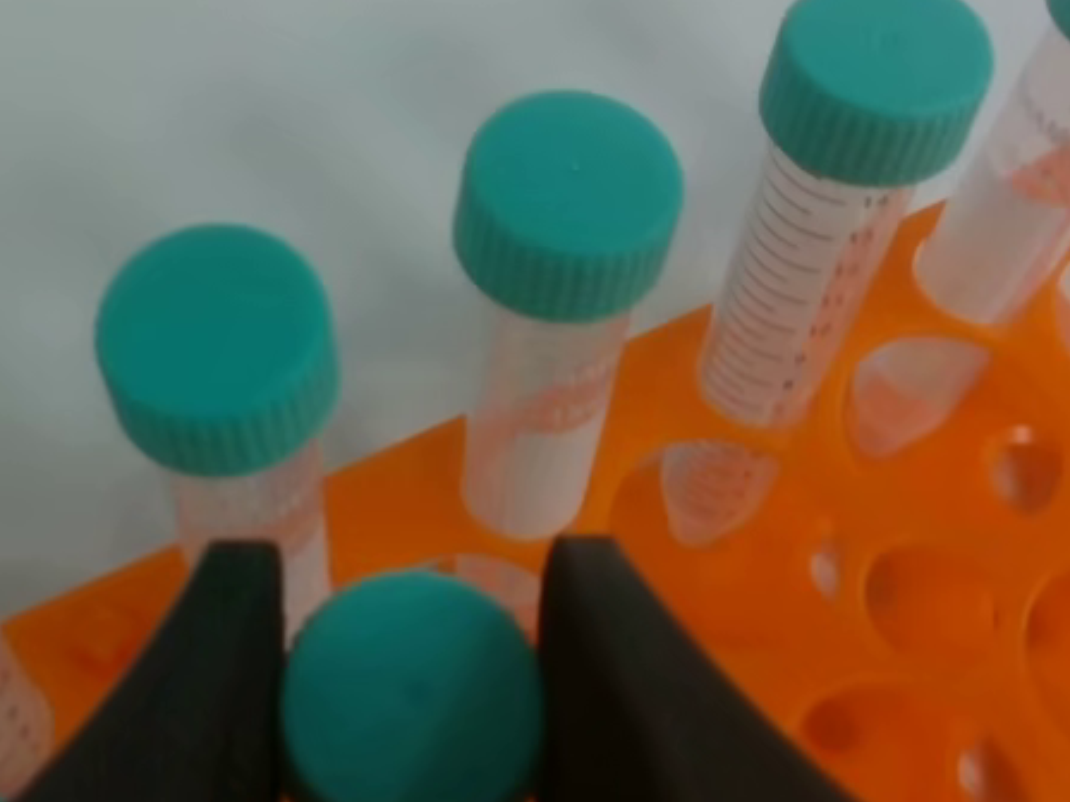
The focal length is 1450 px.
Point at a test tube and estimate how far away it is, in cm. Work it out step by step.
Location: (412, 714)
Edges: (283, 714), (542, 714)
Span in the image = 542 - 283 = 259 px
Physical span ≈ 1.9 cm
Depth = focal length * physical span / span in the image = 1450 * 1.9 / 259 = 10.6 cm
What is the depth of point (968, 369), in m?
0.210
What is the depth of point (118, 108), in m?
0.309
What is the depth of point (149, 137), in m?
0.304
